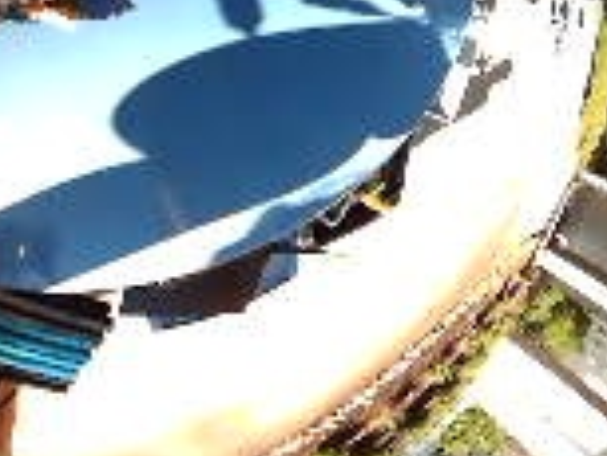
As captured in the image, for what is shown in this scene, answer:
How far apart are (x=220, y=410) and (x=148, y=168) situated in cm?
243.2

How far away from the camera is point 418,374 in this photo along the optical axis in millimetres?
4818

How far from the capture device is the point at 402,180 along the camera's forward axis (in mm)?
1272

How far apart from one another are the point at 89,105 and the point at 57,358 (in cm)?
36.2

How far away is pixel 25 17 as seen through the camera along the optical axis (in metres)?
0.109

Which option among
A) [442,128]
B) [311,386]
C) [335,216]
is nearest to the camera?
[335,216]

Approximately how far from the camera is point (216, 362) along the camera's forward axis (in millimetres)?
1734

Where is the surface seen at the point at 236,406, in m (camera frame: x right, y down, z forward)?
(-0.459, 1.433, 2.193)

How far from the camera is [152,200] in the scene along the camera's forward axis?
24.5cm

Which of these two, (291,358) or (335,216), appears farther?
(291,358)

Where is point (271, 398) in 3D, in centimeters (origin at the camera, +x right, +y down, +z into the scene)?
(-20.7, 147.2, 244.3)

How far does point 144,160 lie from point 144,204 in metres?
0.042

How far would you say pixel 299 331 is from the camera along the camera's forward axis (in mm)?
2070

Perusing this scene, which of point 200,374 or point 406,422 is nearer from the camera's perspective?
point 200,374

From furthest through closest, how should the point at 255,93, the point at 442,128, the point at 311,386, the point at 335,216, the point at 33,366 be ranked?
1. the point at 311,386
2. the point at 442,128
3. the point at 335,216
4. the point at 33,366
5. the point at 255,93

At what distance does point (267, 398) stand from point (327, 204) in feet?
8.237

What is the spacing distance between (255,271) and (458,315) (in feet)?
15.638

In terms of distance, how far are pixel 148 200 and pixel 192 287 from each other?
1.610 ft

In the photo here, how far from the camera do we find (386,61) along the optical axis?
0.332 metres

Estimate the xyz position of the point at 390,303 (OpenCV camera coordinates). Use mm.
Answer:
(797, 685, 2742)

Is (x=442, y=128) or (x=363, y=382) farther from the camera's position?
(x=363, y=382)

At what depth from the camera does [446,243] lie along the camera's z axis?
9.495 ft

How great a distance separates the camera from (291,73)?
0.264 metres
